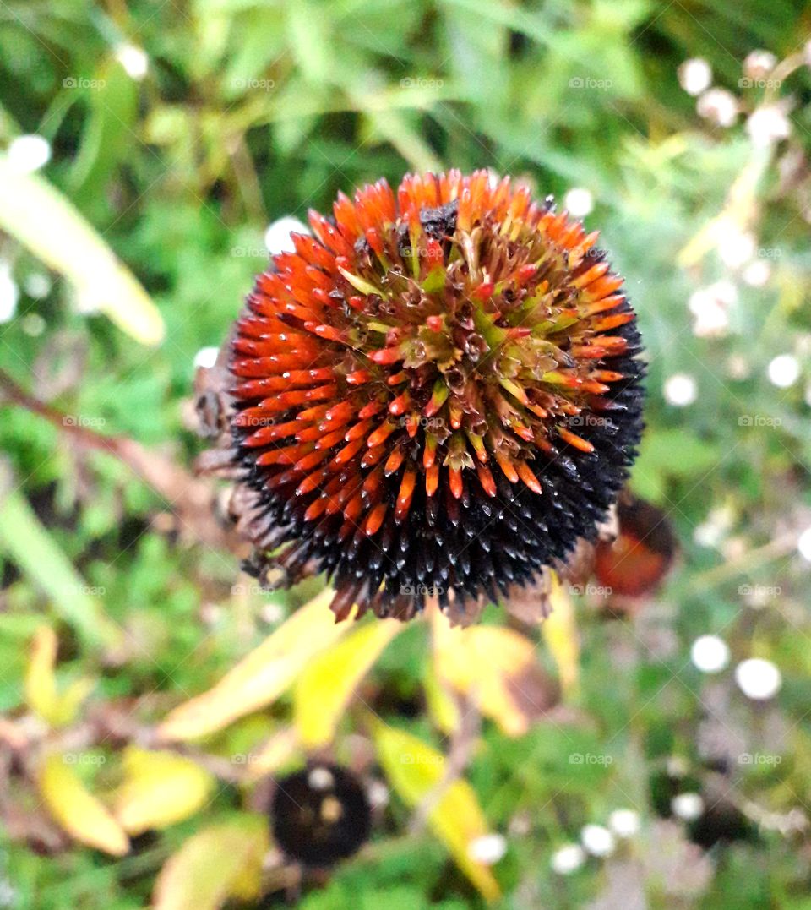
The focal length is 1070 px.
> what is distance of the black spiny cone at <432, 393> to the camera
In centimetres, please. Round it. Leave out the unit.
8
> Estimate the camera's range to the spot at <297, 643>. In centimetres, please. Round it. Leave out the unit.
11
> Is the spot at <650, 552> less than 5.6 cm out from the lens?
No.
